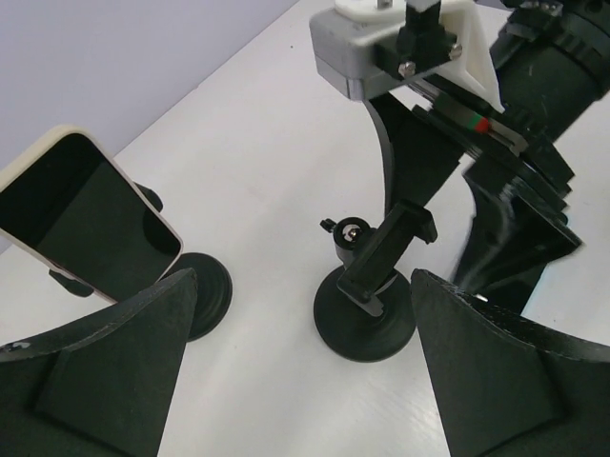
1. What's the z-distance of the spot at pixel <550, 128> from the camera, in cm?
17cm.
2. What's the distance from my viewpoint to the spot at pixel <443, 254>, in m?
0.42m.
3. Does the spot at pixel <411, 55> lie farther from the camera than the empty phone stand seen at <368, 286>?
Nope
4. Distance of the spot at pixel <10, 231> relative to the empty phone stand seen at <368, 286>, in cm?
Somewhere around 21cm.
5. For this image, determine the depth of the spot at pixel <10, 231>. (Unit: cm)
About 21cm.
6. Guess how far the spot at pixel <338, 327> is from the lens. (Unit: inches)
I'd estimate 15in.
